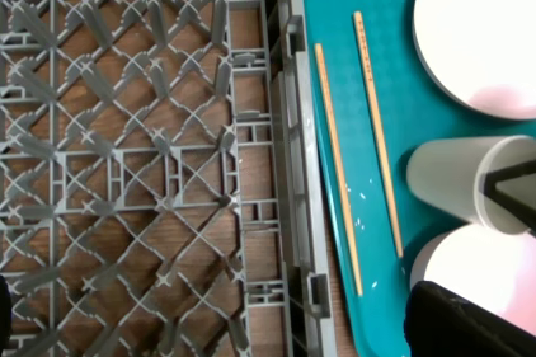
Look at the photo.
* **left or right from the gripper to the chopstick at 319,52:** right
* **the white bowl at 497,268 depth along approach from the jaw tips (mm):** 208
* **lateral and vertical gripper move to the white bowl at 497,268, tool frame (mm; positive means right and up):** 254, -179
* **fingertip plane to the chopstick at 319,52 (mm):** 338
